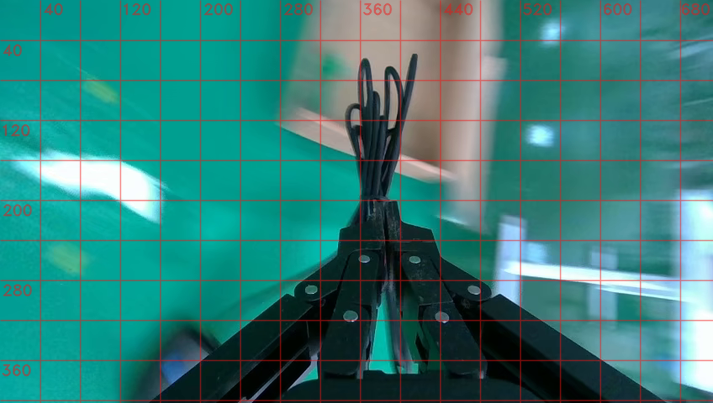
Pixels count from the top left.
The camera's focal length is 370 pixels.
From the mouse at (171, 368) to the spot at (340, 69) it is 30.9 cm.
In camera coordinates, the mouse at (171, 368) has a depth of 27.5 cm.
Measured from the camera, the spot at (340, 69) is 37.8 cm away.
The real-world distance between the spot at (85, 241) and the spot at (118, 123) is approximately 8.7 cm.
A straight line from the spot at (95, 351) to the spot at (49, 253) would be 7.4 cm long.
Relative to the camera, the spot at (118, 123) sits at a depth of 26.7 cm.
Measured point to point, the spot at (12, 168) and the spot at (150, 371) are 16.6 cm apart.
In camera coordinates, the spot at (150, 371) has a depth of 26.9 cm.
